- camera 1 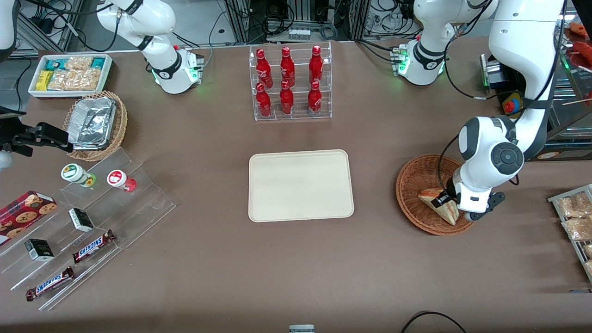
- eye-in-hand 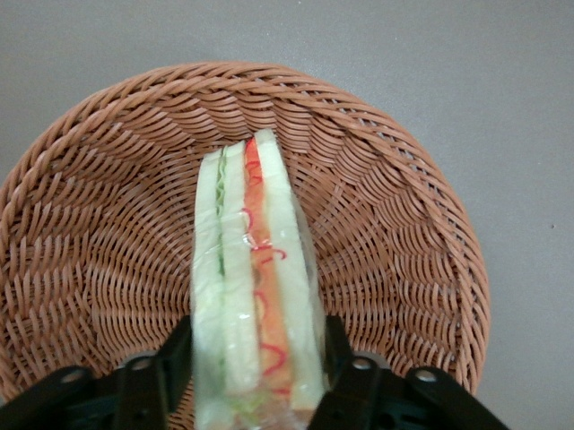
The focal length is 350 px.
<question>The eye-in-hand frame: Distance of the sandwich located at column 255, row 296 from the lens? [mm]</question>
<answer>Roughly 136 mm from the viewpoint.</answer>
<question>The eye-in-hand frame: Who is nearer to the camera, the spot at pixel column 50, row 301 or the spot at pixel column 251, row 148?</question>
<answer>The spot at pixel column 251, row 148 is nearer.</answer>
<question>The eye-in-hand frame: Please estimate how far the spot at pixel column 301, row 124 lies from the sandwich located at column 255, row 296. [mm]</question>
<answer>Approximately 104 mm.</answer>
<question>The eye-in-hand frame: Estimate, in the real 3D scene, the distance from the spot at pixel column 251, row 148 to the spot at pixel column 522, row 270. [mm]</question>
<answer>My estimate is 207 mm.</answer>
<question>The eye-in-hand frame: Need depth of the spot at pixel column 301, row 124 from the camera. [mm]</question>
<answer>That's 195 mm.</answer>
